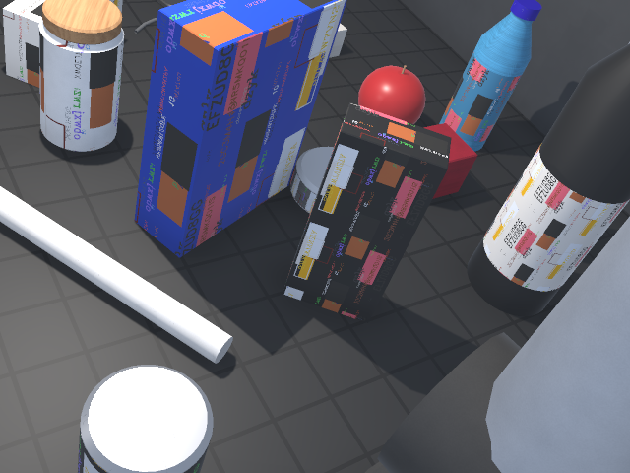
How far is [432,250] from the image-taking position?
0.722m

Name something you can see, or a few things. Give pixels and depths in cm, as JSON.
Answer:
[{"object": "bottle", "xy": [592, 163], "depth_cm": 56.1}, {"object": "box", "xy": [366, 211], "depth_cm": 54.5}]

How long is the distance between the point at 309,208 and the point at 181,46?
0.812ft

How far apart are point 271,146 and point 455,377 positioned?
0.334 metres

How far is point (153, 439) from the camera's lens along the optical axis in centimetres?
38.7

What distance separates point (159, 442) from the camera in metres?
0.386

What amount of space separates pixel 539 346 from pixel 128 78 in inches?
23.84

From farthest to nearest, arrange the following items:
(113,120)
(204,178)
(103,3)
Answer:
(113,120) > (103,3) > (204,178)

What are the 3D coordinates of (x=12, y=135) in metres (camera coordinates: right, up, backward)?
(-0.294, 0.098, -0.679)

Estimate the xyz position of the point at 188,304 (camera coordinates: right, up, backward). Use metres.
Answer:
(-0.107, -0.057, -0.594)

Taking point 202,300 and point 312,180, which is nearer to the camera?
point 202,300

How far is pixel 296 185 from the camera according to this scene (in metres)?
0.707

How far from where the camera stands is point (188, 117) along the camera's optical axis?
1.738 ft

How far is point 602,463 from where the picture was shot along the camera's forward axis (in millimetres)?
310

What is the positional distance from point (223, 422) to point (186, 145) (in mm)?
214

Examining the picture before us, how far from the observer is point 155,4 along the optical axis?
91.4 centimetres

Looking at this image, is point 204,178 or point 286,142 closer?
point 204,178

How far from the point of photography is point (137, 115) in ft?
2.455
